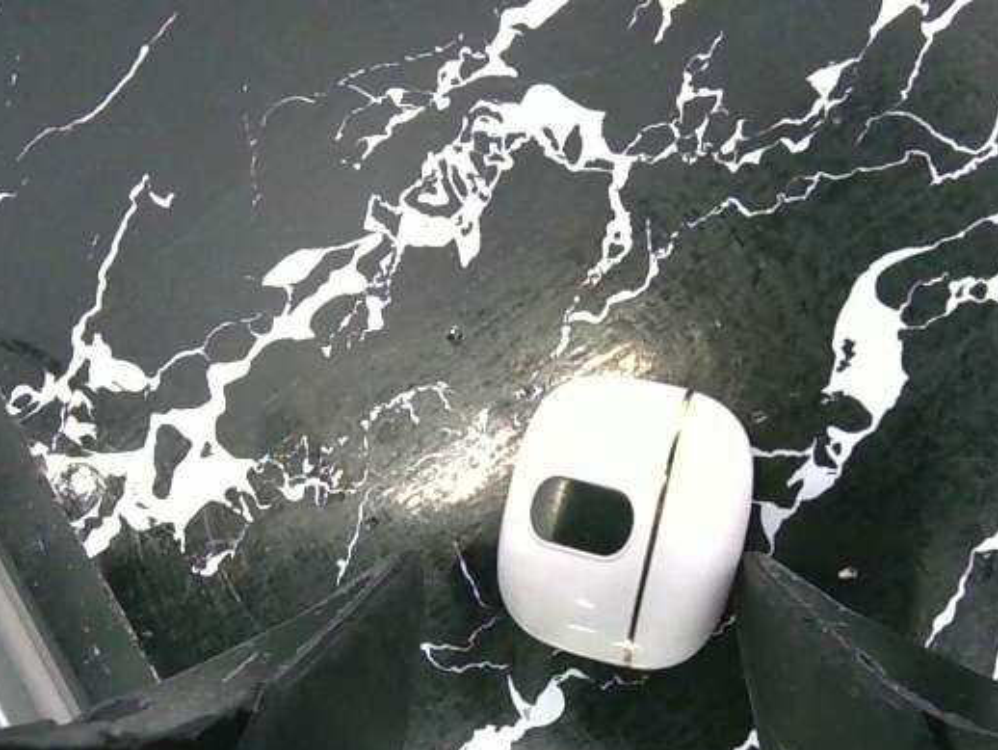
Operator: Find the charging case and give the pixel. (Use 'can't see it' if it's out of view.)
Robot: column 627, row 521
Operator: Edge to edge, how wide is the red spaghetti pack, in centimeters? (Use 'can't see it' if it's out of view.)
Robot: can't see it
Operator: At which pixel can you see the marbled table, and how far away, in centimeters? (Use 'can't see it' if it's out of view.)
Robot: column 247, row 232, 17.6 cm
